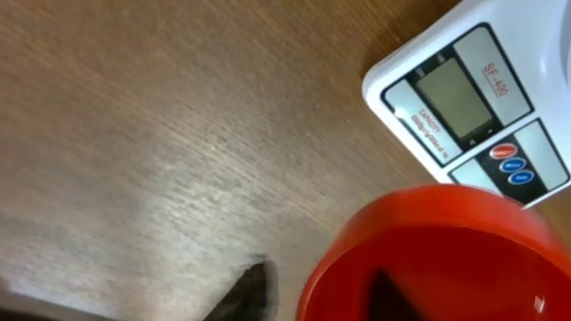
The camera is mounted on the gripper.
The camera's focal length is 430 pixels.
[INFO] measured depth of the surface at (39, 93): 18cm
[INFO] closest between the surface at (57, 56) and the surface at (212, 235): The surface at (57, 56)
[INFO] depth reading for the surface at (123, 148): 20cm
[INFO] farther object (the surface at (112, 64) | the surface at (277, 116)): The surface at (277, 116)
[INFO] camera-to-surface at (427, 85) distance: 19cm
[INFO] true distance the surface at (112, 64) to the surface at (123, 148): 4cm
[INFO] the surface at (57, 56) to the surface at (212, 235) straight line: 12cm
